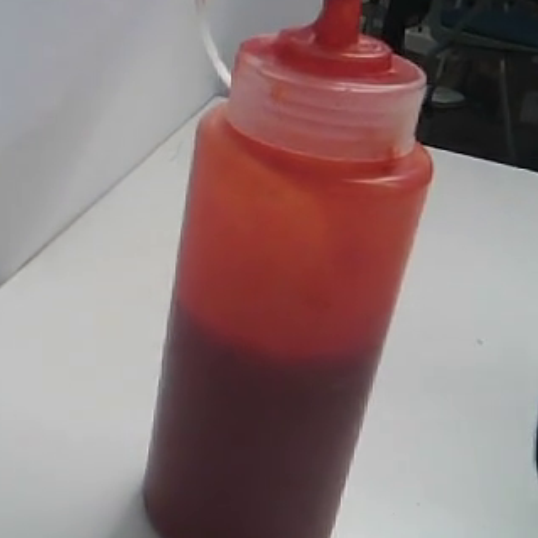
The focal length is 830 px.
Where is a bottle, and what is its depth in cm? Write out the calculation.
Position in the image: (289, 341)
Edges: (184, 217), (402, 279)
Apparent size = √((402 − 184)² + (279 − 217)²) = 227 px
Real size ≈ 6.5 cm
Distance = focal length × real size / apparent size = 830 × 6.5 / 227 = 23.8 cm
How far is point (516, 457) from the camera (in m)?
0.361
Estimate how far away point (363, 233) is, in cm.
22.0
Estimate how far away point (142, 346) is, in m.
0.397
